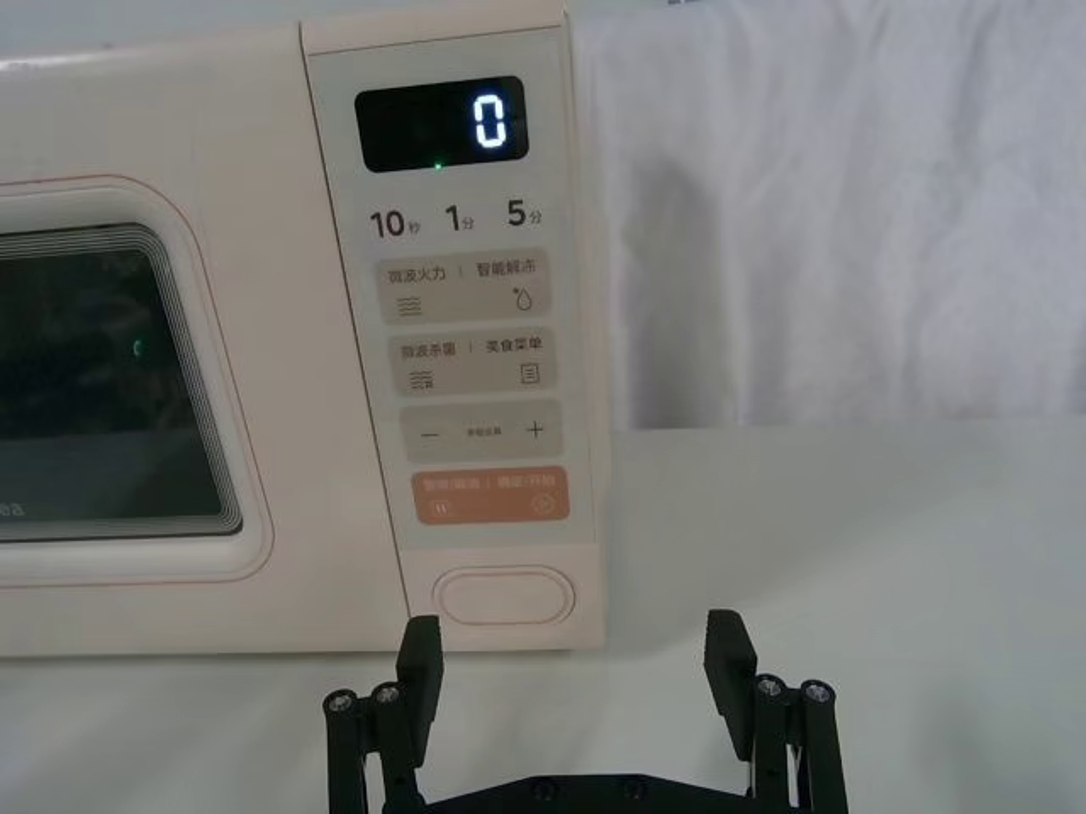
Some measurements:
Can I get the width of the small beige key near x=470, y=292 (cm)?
It measures about 2.3cm.
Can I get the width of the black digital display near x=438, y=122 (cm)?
It measures about 2.4cm.
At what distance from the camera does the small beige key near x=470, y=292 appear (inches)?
It's roughly 8.8in from the lens.
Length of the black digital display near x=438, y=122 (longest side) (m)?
It comes to about 0.051m.
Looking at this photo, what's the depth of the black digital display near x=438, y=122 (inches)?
Depth: 8.1in.
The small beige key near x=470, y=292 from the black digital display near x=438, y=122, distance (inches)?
About 2.1in.
